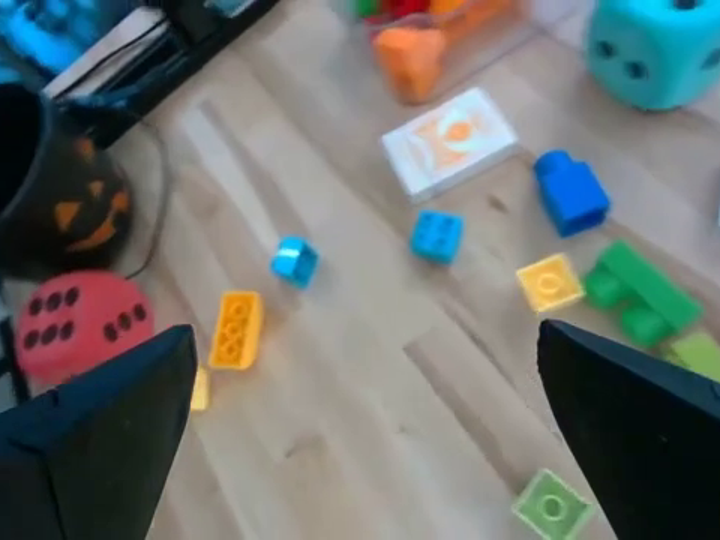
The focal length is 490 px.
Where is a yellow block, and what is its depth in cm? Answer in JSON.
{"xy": [549, 279], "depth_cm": 32.8}
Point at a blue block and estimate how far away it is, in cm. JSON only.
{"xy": [576, 201], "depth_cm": 33.0}
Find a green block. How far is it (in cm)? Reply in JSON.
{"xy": [696, 351], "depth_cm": 27.6}
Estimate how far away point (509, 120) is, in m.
0.405
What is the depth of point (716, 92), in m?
0.355
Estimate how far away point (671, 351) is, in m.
0.284
